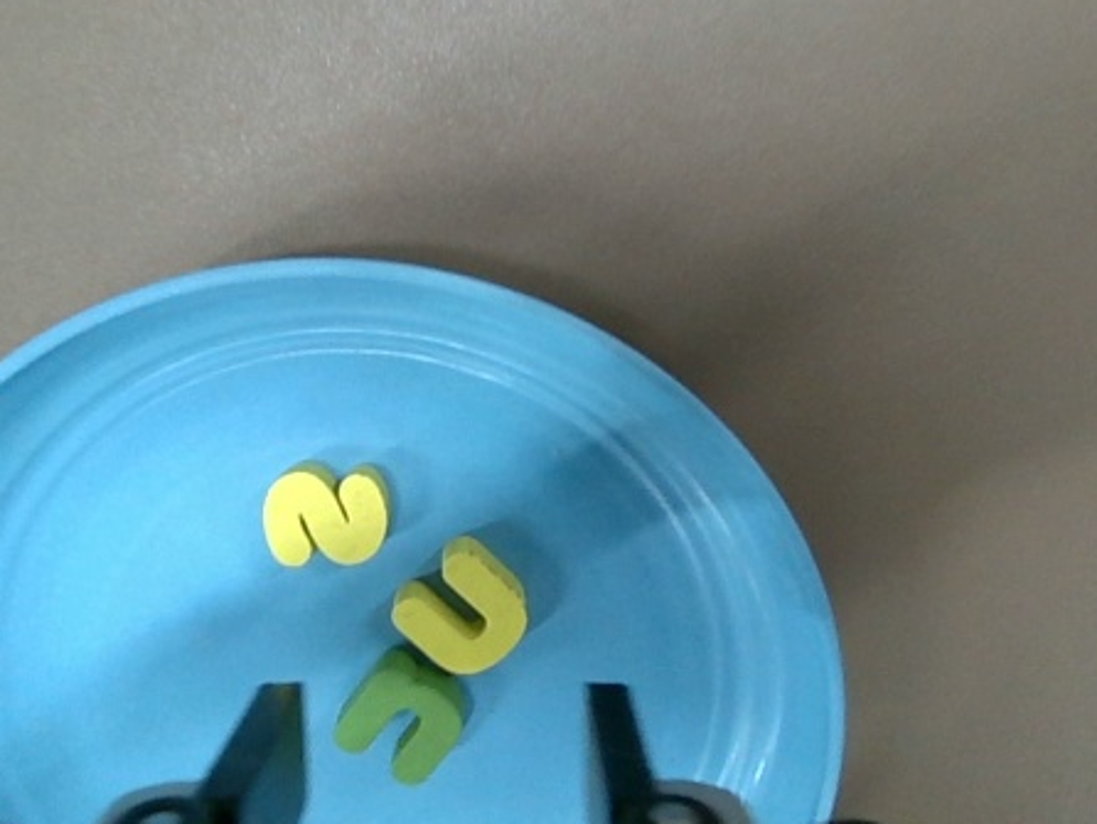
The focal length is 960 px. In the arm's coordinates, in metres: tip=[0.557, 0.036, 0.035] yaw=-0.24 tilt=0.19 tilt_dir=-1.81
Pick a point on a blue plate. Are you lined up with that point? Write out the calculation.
Blue plate: pixel (70, 608)
Where the gripper would land: (450, 640)
Error right in the picture ≈ -0.080 m
Error up in the picture ≈ 0.003 m
Picture right, in the arm's axes = (cos(yaw), sin(yaw)) = (cos(-0.24), sin(-0.24)) = (0.971, -0.238)
Picture up, in the arm's axes = (-sin(yaw), cos(yaw)) = (0.238, 0.971)
Move = error right × picture right + error up × picture up = -0.080 × (0.971, -0.238) + 0.003 × (0.238, 0.971) = (-0.077, 0.022) m
New position = tip + move = (0.557, 0.036) + (-0.077, 0.022) = (0.480, 0.058) m
Length of the move = √((-0.077)² + 0.022²) = 0.080 m
Lined up (within 0.02 m)? 0.080 ≥ 0.02, so no
